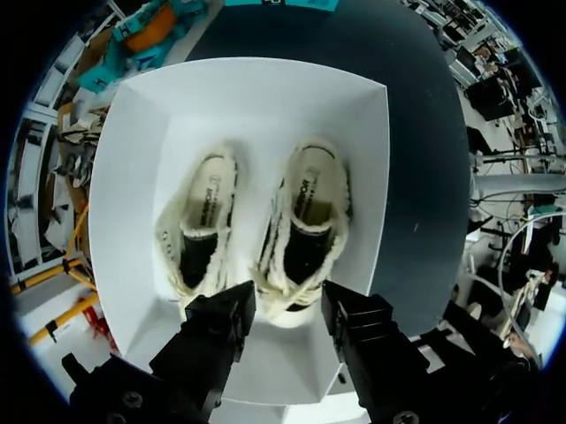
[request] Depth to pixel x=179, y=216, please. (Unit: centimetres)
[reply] Close to 20.8 cm.
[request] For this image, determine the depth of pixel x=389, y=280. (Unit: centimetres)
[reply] The camera is 30.0 cm from pixel x=389, y=280.
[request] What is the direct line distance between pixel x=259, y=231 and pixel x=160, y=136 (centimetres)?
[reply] Estimated: 23.1 cm.
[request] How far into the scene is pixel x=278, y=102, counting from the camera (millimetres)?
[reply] 202 mm from the camera.
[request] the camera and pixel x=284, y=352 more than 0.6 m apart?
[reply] no
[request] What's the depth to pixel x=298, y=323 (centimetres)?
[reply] Depth: 23.4 cm.
